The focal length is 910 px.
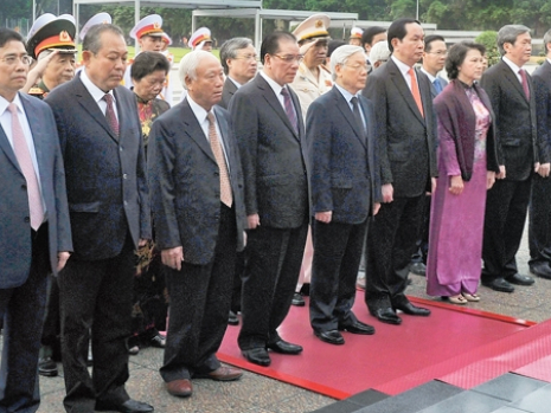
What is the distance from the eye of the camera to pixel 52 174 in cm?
384

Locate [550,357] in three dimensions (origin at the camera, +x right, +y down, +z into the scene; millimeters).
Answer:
(1500, 828, 4985)

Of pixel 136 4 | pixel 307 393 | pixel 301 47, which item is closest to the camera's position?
pixel 307 393

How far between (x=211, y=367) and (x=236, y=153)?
1.18 m

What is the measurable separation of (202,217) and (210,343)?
0.75m

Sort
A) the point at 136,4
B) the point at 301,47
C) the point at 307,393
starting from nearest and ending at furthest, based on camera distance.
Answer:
1. the point at 307,393
2. the point at 301,47
3. the point at 136,4

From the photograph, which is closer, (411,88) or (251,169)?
(251,169)

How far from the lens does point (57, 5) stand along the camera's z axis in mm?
21195

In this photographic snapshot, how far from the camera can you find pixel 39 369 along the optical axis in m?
5.02

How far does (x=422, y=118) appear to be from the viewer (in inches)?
247

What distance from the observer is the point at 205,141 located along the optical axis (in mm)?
4675

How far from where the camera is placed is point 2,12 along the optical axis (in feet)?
66.6

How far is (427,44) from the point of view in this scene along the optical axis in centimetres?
718

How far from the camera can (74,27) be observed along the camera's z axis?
4795 millimetres

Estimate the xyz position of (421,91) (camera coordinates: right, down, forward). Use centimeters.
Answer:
(100, -79, 630)

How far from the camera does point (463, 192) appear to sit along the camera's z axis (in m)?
6.80

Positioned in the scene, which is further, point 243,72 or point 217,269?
point 243,72

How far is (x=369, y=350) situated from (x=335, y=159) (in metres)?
1.20

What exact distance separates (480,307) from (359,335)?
1287 mm

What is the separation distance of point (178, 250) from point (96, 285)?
49 cm

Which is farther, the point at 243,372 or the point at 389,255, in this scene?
the point at 389,255

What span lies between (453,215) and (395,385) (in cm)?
221

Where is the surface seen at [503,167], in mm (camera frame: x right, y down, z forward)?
(1730, -297, 6957)
